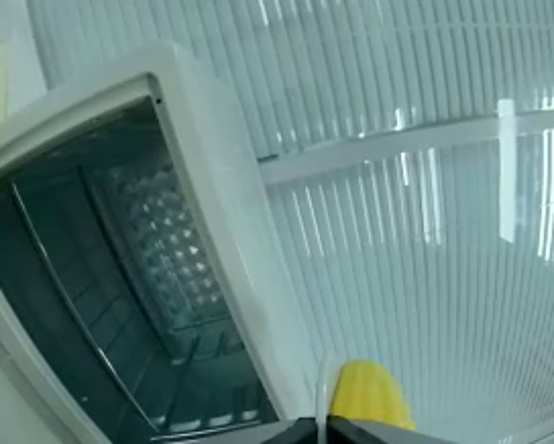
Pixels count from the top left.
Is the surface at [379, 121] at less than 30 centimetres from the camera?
No

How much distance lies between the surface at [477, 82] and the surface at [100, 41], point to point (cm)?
Approximately 55.1 centimetres

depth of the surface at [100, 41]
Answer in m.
Approximately 0.396 metres

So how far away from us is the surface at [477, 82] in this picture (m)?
Approximately 0.398 metres

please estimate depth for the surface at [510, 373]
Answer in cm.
Approximately 58.3 centimetres

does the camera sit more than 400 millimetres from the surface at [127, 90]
No

